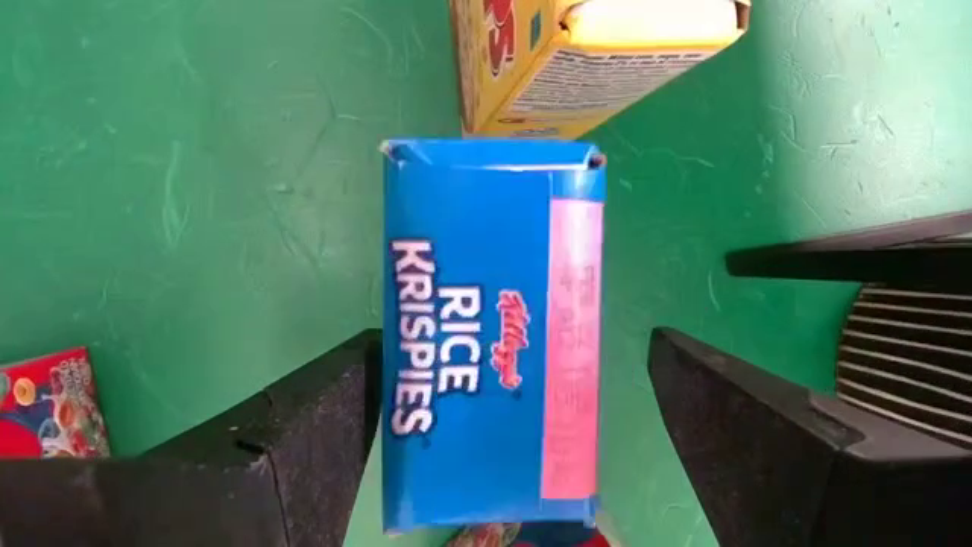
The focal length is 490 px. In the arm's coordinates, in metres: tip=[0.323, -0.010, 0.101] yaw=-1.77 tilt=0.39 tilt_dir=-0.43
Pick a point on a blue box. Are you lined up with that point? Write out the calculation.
Blue box: pixel (489, 328)
Going straight down, the gripper lands at: (531, 353)
Offset right in the picture ~ -0.011 m
Offset up in the picture ~ 0.007 m
Picture right, in the arm's axes = (cos(yaw), sin(yaw)) = (cos(-1.77), sin(-1.77)) = (-0.198, -0.980)
Picture up, in the arm's axes = (-sin(yaw), cos(yaw)) = (0.980, -0.198)
Move = offset right * picture right + offset up * picture up = -0.011 * (-0.198, -0.980) + 0.007 * (0.980, -0.198) = (0.009, 0.009) m
New position = tip + move = (0.323, -0.010) + (0.009, 0.009) = (0.332, -0.001) m
Distance to move = sqrt(0.009**2 + 0.009**2) = 0.013 m
Lined up (within 0.02 m)? 0.013 < 0.02, so yes
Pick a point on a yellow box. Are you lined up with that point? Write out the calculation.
Yellow box: pixel (585, 55)
Going straight down, the gripper lands at: (531, 353)
Offset right in the picture ~ 0.009 m
Offset up in the picture ~ 0.061 m
Picture right, in the arm's axes = (cos(yaw), sin(yaw)) = (cos(-1.77), sin(-1.77)) = (-0.198, -0.980)
Picture up, in the arm's axes = (-sin(yaw), cos(yaw)) = (0.980, -0.198)
Move = offset right * picture right + offset up * picture up = 0.009 * (-0.198, -0.980) + 0.061 * (0.980, -0.198) = (0.058, -0.021) m
New position = tip + move = (0.323, -0.010) + (0.058, -0.021) = (0.381, -0.031) m
Distance to move = sqrt(0.058**2 + (-0.021)**2) = 0.062 m
Lined up (within 0.02 m)? 0.062 >= 0.02, so no
